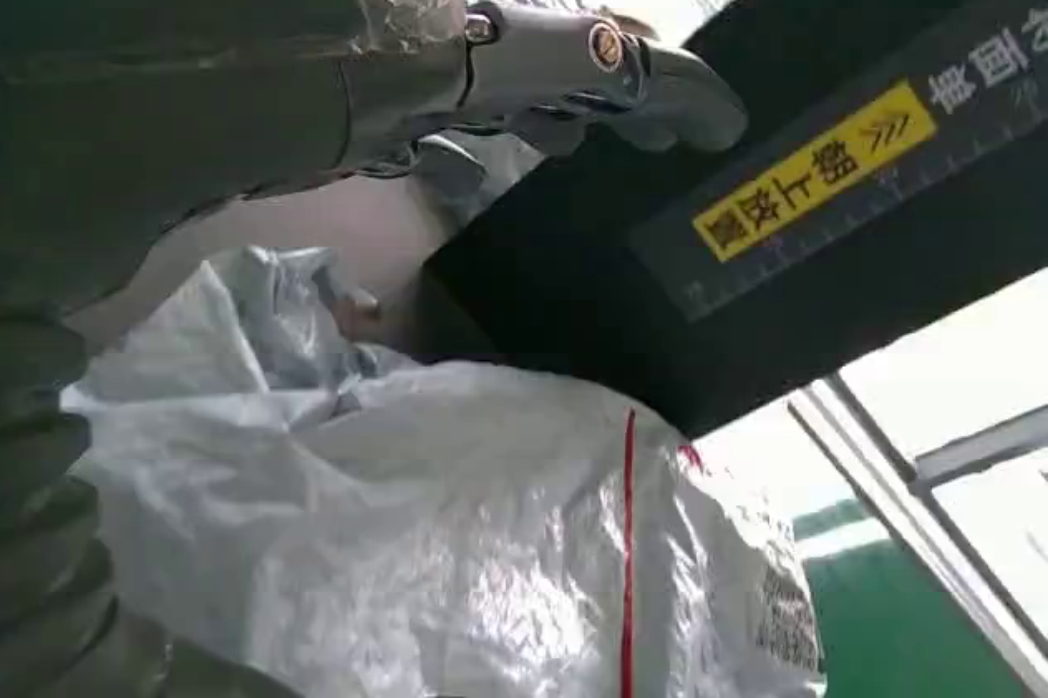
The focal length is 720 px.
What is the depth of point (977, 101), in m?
0.225
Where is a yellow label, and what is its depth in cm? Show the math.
Pixel: (891, 125)
Edges: (708, 245), (922, 105)
Size in the image = √((922 − 708)² + (245 − 105)²) = 256 px
Physical size ≈ 8.5 cm
Depth = focal length × physical size / size in the image = 720 × 8.5 / 256 = 23.9 cm
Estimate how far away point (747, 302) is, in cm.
27.9
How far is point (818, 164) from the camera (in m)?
0.249
